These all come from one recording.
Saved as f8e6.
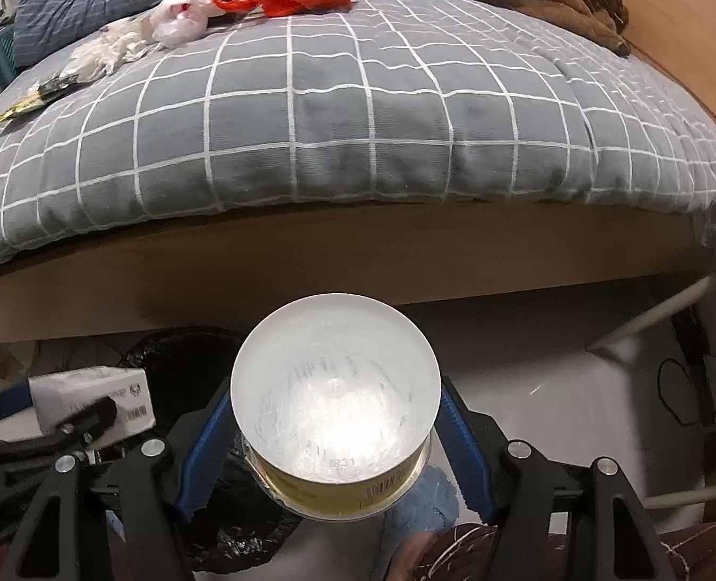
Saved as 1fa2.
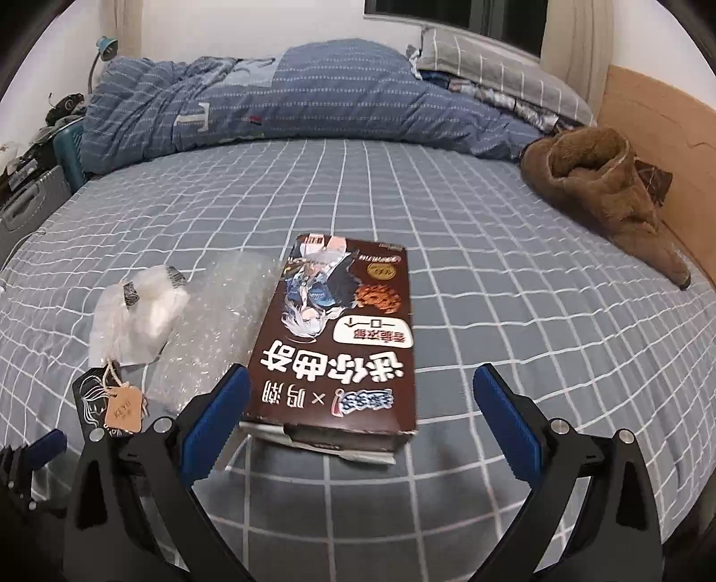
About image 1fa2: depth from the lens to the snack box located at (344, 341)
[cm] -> From where the picture was taken, the snack box located at (344, 341) is about 15.0 cm away.
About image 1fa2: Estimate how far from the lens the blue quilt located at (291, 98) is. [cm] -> The blue quilt located at (291, 98) lies at roughly 54.6 cm from the camera.
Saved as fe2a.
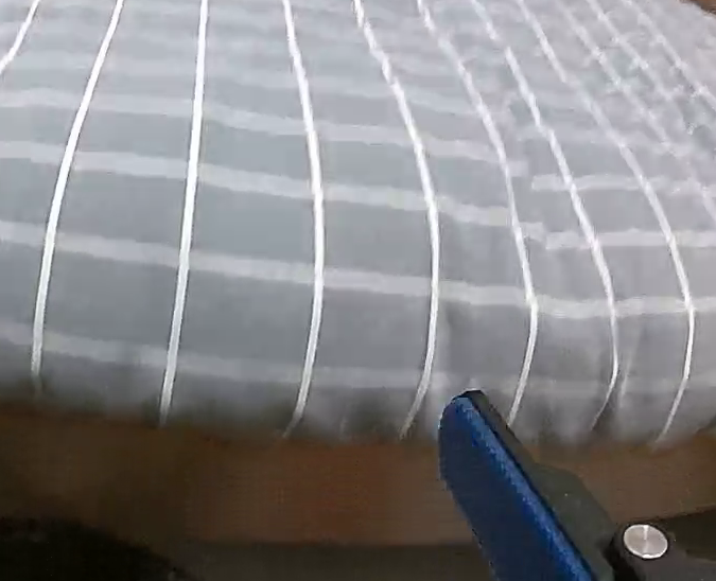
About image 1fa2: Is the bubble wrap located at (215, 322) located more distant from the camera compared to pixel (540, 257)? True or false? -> False.
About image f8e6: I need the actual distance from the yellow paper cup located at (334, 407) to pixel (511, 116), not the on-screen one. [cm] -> Straight-line distance, the yellow paper cup located at (334, 407) to pixel (511, 116): 20.4 cm.
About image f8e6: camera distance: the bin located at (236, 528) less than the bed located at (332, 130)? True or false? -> False.
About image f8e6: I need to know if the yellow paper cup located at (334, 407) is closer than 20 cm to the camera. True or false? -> True.
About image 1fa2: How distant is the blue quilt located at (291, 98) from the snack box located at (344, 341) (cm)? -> Between the snack box located at (344, 341) and the blue quilt located at (291, 98), the distance is 66.4 cm.
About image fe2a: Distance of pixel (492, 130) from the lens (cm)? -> Looking through the camera, pixel (492, 130) is about 32.6 cm away.
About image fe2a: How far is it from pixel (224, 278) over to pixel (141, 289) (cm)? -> The Euclidean distance from pixel (224, 278) to pixel (141, 289) measures 3.0 cm.
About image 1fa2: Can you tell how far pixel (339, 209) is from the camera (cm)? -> Along the camera's viewing axis, pixel (339, 209) is 36.4 cm out.
